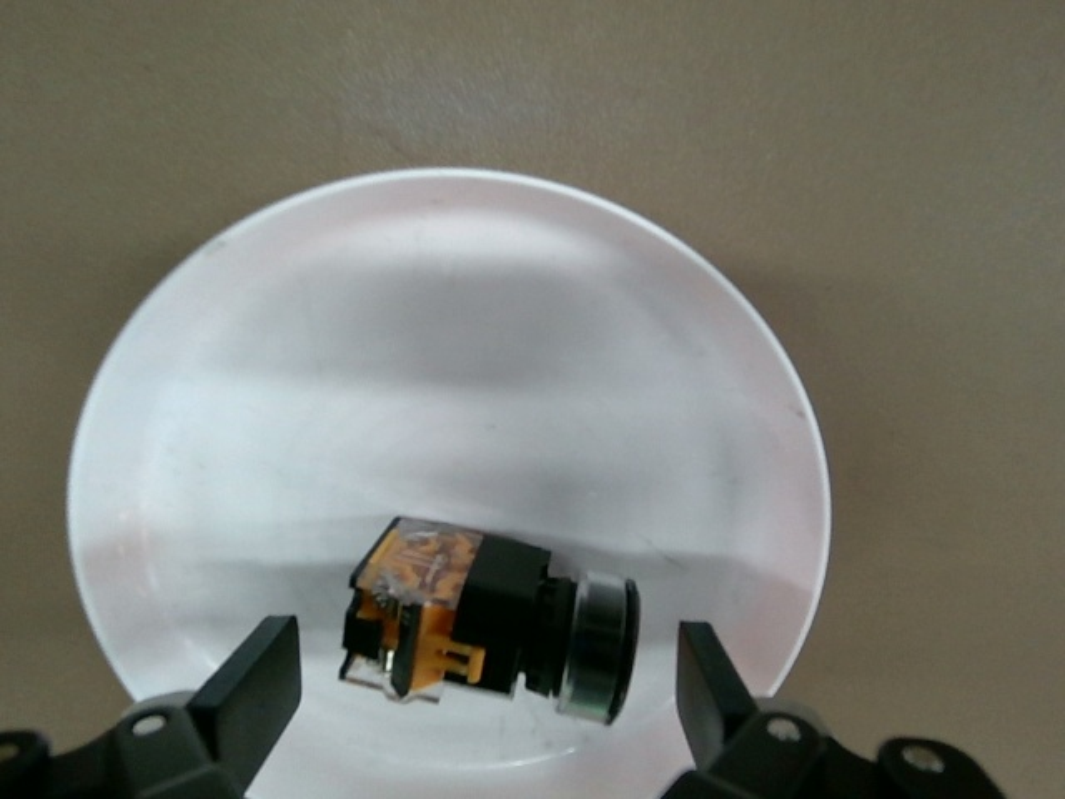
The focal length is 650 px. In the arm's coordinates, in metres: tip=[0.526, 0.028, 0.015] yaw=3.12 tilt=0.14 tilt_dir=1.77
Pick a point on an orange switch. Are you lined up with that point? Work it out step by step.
Orange switch: pixel (481, 625)
Spot straight below the gripper: (493, 636)
Offset right in the picture ~ -0.002 m
Offset up in the picture ~ 0.016 m
Picture right, in the arm's axes = (cos(yaw), sin(yaw)) = (cos(3.12), sin(3.12)) = (-1.000, 0.022)
Picture up, in the arm's axes = (-sin(yaw), cos(yaw)) = (-0.022, -1.000)
Move = offset right * picture right + offset up * picture up = -0.002 * (-1.000, 0.022) + 0.016 * (-0.022, -1.000) = (0.002, -0.016) m
Target = tip + move = (0.526, 0.028) + (0.002, -0.016) = (0.528, 0.012) m
Distance to move = sqrt(0.002**2 + (-0.016)**2) = 0.016 m
Lined up (within 0.02 m)? 0.016 < 0.02, so yes
